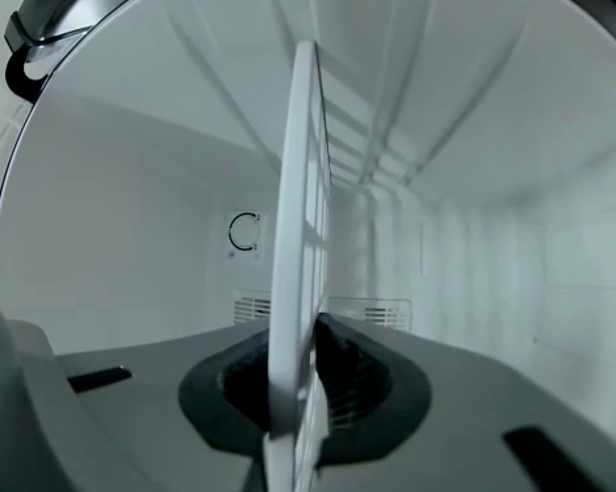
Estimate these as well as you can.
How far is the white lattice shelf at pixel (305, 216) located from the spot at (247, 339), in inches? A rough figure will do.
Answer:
2 in
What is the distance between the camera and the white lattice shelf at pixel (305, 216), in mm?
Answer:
69 mm
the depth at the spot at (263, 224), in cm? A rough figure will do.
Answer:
23 cm
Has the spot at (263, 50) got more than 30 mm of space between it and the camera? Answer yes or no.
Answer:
Yes
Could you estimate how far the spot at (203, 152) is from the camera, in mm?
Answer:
142 mm
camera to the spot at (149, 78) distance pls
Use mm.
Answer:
76 mm
